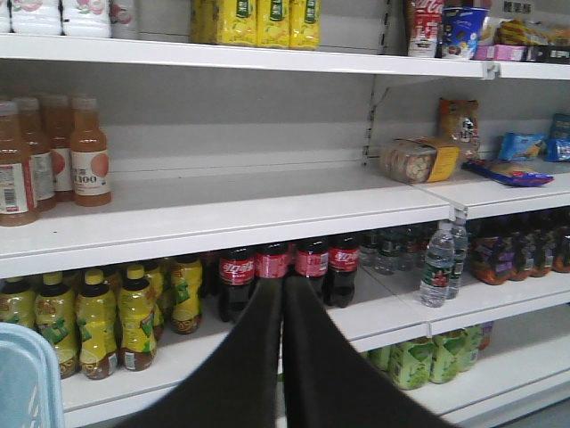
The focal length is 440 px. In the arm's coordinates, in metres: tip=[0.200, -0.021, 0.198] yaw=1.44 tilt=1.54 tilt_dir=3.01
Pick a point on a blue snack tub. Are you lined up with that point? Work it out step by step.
Blue snack tub: at (30, 397)
Spot straight below the gripper: below the picture
Offset right in the picture ≈ -0.171 m
Offset up in the picture ≈ 0.158 m
Picture right, in the arm's axes = (cos(yaw), sin(yaw)) = (cos(1.44), sin(1.44)) = (0.130, 0.991)
Picture up, in the arm's axes = (-sin(yaw), cos(yaw)) = (-0.991, 0.130)
Move = offset right * picture right + offset up * picture up = -0.171 * (0.130, 0.991) + 0.158 * (-0.991, 0.130) = (-0.179, -0.149) m
Goal = tip + move = (0.200, -0.021) + (-0.179, -0.149) = (0.021, -0.170) m
Length of the move = sqrt((-0.179)^2 + (-0.149)^2) = 0.233 m
Lined up (within 0.02 m)? 0.233 >= 0.02, so no
